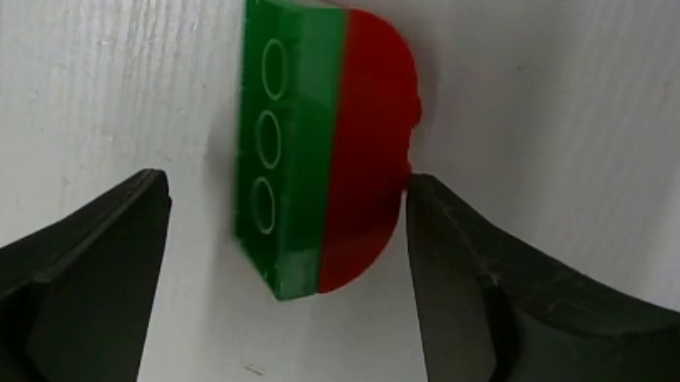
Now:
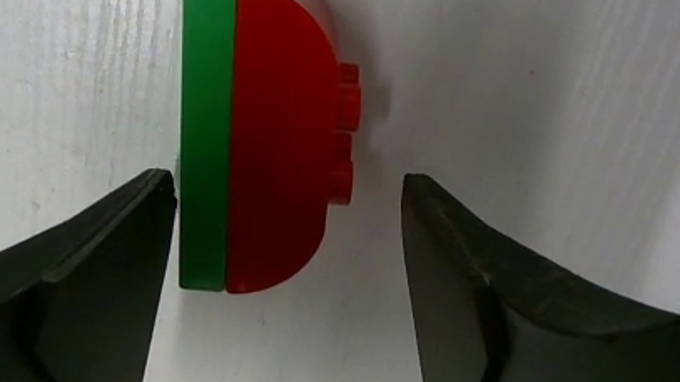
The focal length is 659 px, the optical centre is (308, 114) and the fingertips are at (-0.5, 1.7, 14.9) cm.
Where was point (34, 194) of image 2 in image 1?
[64, 170]
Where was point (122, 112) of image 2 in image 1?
[148, 97]
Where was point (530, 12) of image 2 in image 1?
[518, 16]
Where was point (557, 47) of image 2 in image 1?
[542, 48]
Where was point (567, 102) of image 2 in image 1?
[552, 99]
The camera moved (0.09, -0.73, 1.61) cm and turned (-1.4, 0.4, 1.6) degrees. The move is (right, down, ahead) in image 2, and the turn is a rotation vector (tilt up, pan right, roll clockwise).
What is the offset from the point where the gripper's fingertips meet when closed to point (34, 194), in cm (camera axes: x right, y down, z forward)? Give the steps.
In image 1: (64, 170)
Lens distortion: small
Corrected for the turn = (64, 170) rotated by (1.4, -0.4, -1.6) degrees = (61, 161)
Disparity in y = 161 - 194 = -33 px
Pixels from centre = 161 - 114 = 47 px
Depth = (focal length * move down - pixels from centre * move ahead) / disparity = (659 * (-0.73) - 47 * 1.61) / (-33) = (-481.07 - 75.67) / (-33) = -556.74 / (-33) = 16.9 cm
Right of the camera = (x - centre x) * depth / focal length = (34 - 308) * 16.9 / 659 = -7.0 cm
Down from the camera = (y - centre y) * depth / focal length = (194 - 114) * 16.9 / 659 = 2.1 cm
From the fingertips = (right, down, depth) - fingertips = (-7.0, 2.1, 16.9) - (-0.5, 1.7, 14.9) = (-6.5, 0.4, 2.0) cm
Would closing now pinch that exact spot? no
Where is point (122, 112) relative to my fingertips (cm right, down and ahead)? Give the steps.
In image 1: (148, 97)
Lens distortion: small
Corrected for the turn = (148, 97) rotated by (1.4, -0.4, -1.6) degrees = (142, 85)
Disparity in y = 85 - 112 = -27 px
Pixels from centre = 85 - 114 = -29 px
Depth = (focal length * move down - pixels from centre * move ahead) / disparity = (659 * (-0.73) - (-29) * 1.61) / (-27) = (-481.07 - (-46.69)) / (-27) = -434.38 / (-27) = 16.1 cm
Right of the camera = (x - centre x) * depth / focal length = (122 - 308) * 16.1 / 659 = -4.5 cm
Down from the camera = (y - centre y) * depth / focal length = (112 - 114) * 16.1 / 659 = 0.0 cm
From the fingertips = (right, down, depth) - fingertips = (-4.5, 0.0, 16.1) - (-0.5, 1.7, 14.9) = (-4.0, -1.7, 1.2) cm
Would closing now pinch that exact spot? no
